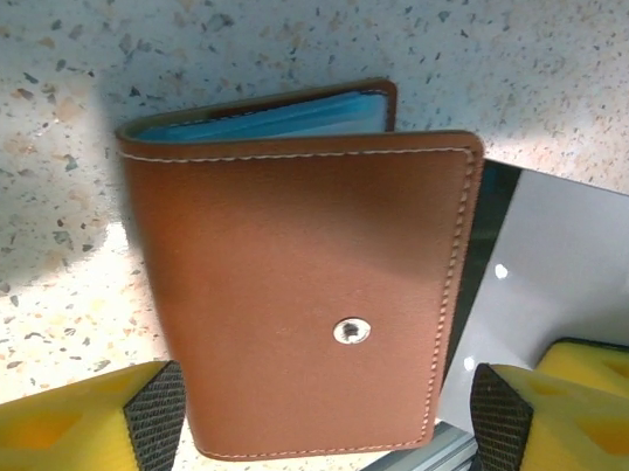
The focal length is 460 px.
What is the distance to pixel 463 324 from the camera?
4.60 inches

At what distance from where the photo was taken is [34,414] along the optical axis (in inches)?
2.82

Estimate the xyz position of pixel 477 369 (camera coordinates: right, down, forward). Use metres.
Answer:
(0.035, 0.028, 0.096)

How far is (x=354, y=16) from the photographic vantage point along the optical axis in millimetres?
117

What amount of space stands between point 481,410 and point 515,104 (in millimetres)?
126

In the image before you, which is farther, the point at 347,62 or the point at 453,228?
the point at 347,62

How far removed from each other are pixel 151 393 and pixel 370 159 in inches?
2.34

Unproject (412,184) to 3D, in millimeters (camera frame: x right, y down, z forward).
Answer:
(20, -10, 92)

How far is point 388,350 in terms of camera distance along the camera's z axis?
0.390ft

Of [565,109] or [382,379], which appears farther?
[565,109]

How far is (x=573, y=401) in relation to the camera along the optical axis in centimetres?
7.2

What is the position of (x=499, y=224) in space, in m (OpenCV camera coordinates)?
(0.041, -0.002, 0.099)

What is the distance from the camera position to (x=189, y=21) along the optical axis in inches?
3.77

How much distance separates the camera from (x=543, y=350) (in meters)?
0.11

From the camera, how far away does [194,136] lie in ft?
0.33

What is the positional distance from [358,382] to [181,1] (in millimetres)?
102

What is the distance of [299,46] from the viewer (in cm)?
11.2

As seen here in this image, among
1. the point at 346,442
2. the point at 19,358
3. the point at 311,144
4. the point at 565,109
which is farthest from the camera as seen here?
the point at 565,109

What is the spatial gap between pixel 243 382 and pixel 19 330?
0.182 ft

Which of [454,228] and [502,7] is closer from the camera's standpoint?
[454,228]

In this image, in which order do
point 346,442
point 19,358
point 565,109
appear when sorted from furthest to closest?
point 565,109 → point 346,442 → point 19,358

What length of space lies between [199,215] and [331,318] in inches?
1.61
